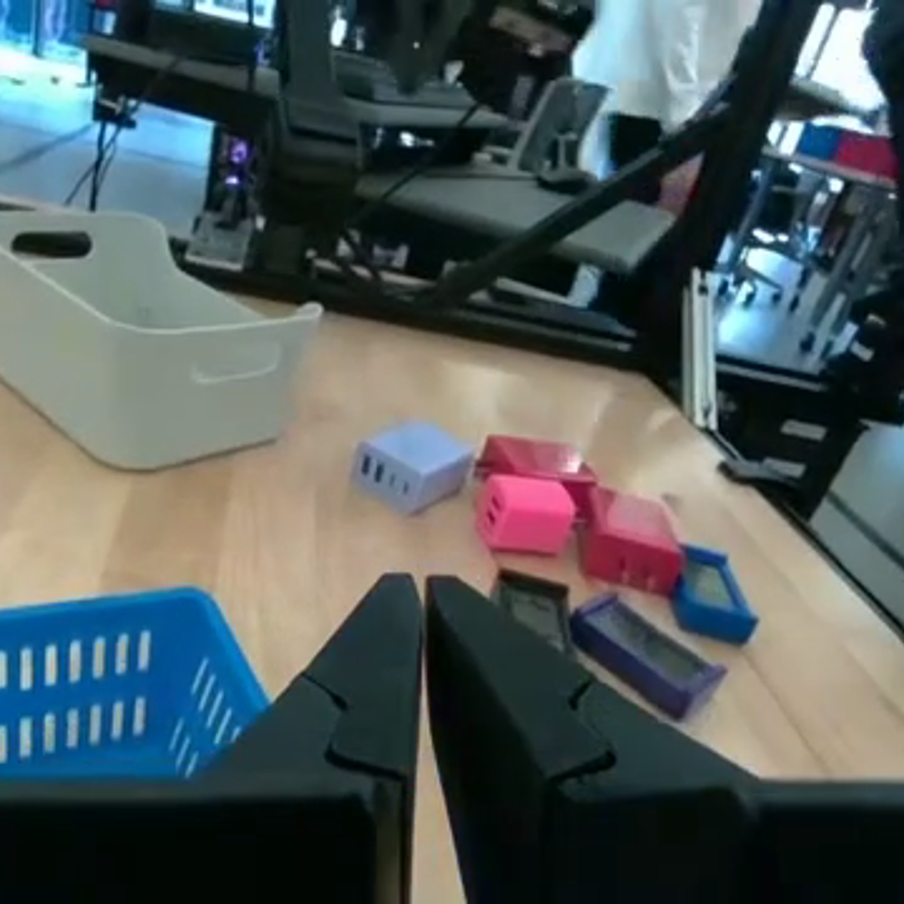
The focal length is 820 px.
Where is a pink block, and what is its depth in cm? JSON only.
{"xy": [523, 503], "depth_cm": 42.4}
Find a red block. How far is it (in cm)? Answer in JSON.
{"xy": [629, 538], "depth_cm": 42.1}
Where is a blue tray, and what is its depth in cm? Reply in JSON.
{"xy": [99, 689], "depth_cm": 25.6}
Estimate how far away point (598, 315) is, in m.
0.88
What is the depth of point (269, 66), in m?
1.07
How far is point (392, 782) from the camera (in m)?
0.06
